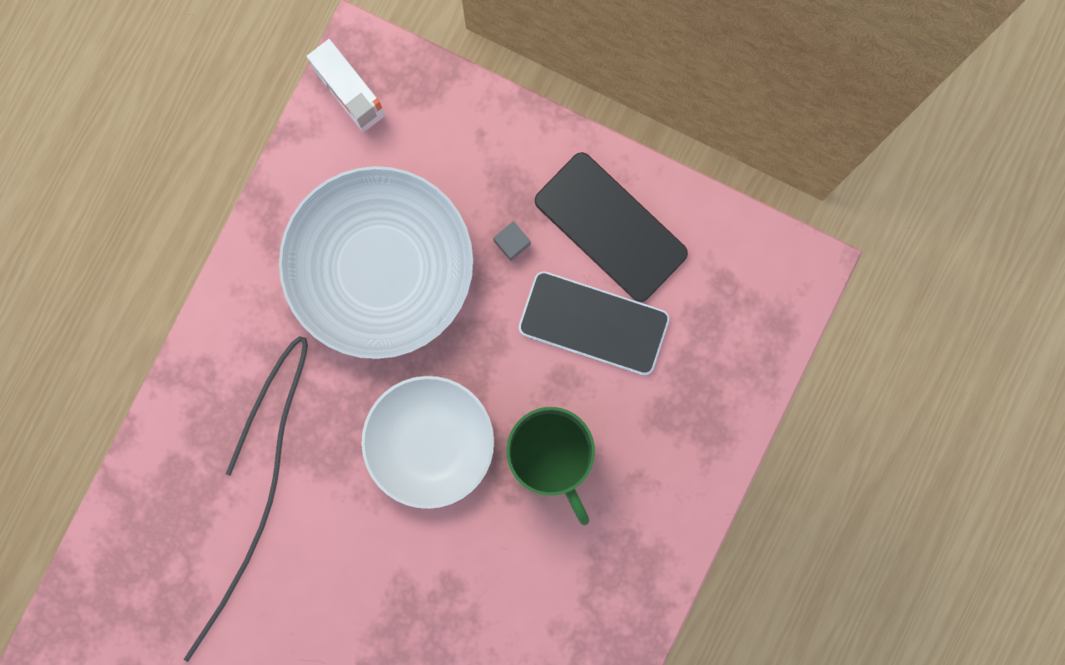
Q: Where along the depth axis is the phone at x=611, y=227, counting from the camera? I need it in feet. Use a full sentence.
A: The phone at x=611, y=227 appears at a camera distance of 5.5 feet.
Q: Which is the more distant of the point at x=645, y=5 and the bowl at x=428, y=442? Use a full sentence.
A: Between the bowl at x=428, y=442 and the point at x=645, y=5, the one that lies farther from the camera is the point at x=645, y=5.
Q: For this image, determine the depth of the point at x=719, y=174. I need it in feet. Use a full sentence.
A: From the viewpoint of this photo, the point at x=719, y=174 is 8.4 feet away.
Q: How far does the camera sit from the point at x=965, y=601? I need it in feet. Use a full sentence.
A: The z-distance from the camera to the point at x=965, y=601 is 8.2 feet.
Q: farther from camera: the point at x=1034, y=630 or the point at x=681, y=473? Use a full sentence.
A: Comparing the point at x=1034, y=630 with the point at x=681, y=473, the object at greater depth is the point at x=1034, y=630.
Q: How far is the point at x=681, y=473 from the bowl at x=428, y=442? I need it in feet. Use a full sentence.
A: The estimated distance from the bowl at x=428, y=442 to the point at x=681, y=473 is 0.8 feet.
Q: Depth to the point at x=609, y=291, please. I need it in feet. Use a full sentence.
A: The depth of the point at x=609, y=291 is 5.5 feet.
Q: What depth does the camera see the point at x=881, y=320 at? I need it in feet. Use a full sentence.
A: The camera sees the point at x=881, y=320 at a depth of 8.3 feet.
